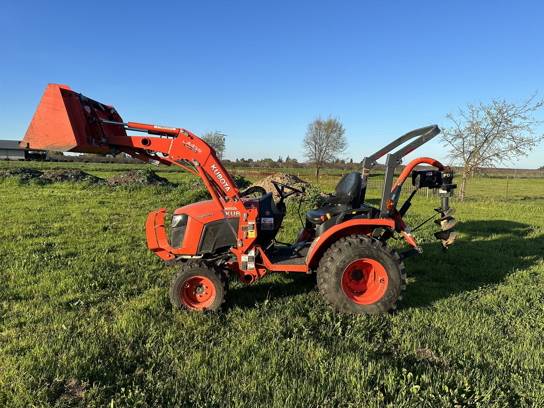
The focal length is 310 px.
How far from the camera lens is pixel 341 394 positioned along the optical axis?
238 cm

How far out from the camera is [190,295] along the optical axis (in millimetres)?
3783

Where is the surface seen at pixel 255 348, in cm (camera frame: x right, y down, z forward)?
(-16, 138, 291)

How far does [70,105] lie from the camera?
3.17 metres

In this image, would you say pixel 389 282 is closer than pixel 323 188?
Yes

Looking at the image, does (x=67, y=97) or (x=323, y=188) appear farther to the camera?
(x=323, y=188)

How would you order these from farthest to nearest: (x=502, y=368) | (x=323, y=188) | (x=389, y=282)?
(x=323, y=188) → (x=389, y=282) → (x=502, y=368)

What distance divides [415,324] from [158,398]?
270 cm

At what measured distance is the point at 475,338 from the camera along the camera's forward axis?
316 centimetres

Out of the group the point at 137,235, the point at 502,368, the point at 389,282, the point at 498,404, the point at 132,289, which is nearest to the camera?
the point at 498,404

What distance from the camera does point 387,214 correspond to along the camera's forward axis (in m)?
3.90

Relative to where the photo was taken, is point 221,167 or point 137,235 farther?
point 137,235

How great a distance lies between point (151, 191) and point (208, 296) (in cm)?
963

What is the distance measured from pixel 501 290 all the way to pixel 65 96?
6031mm

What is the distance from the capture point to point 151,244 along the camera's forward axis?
4.00 meters

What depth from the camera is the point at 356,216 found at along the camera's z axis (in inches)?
155

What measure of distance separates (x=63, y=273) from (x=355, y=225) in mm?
4318

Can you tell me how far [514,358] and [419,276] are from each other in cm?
215

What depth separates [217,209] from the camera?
12.7ft

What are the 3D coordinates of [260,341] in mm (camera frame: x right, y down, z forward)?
(-114, 1369, 3045)

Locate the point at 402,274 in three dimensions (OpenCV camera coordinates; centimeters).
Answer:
(152, 82, 356)

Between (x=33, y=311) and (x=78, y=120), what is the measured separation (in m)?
2.29

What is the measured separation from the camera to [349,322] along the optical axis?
3.45m
